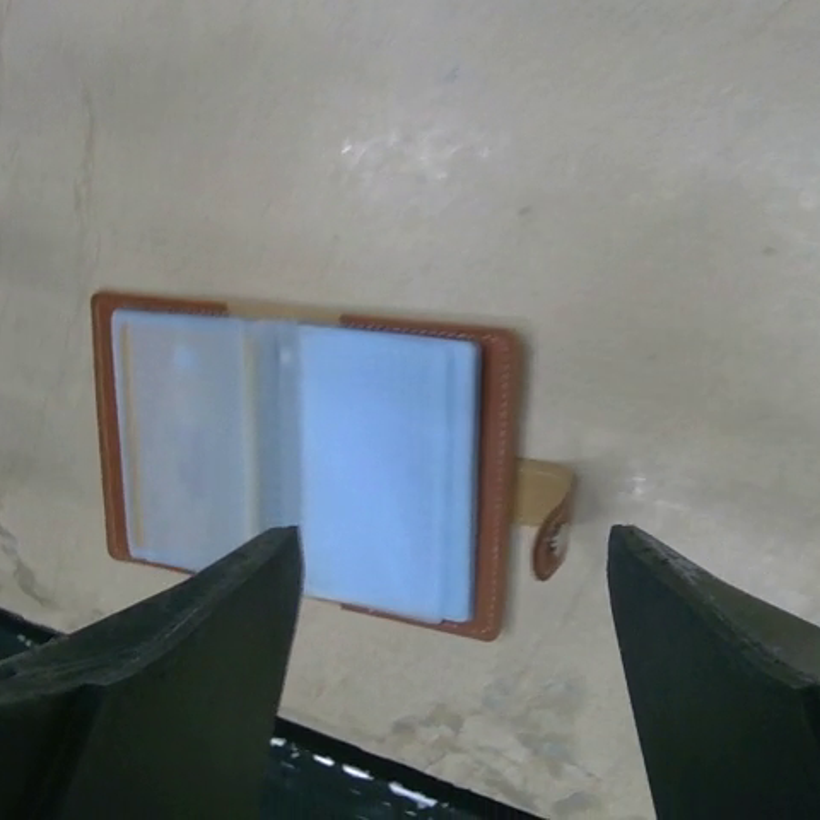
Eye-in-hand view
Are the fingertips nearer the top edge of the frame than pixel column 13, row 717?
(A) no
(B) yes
B

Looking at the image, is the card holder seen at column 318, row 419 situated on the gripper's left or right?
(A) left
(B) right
A

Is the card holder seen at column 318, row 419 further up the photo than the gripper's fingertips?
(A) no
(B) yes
B

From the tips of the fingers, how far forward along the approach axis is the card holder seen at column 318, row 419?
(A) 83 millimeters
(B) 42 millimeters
A

